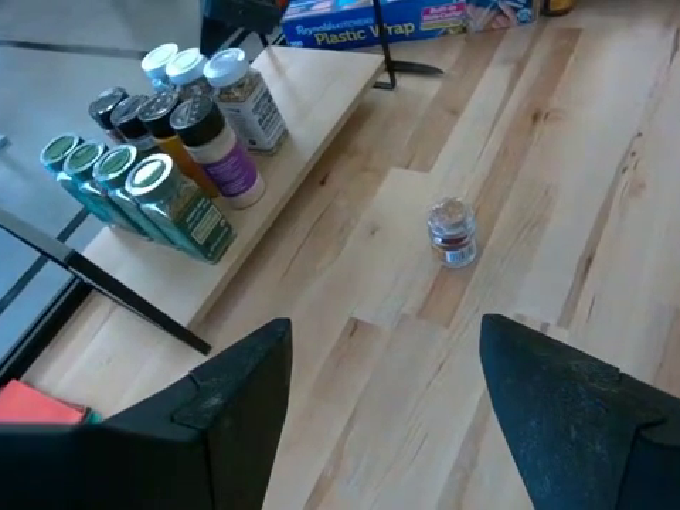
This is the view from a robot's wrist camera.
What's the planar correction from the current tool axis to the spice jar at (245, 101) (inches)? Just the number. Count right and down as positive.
(-4.1, -1.9)
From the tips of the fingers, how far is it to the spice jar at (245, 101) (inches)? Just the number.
15.7
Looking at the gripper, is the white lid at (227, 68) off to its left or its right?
left
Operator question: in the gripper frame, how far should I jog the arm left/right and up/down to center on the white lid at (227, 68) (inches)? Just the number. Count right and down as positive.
(-4.7, -3.0)
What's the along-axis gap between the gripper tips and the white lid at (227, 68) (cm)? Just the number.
37.5
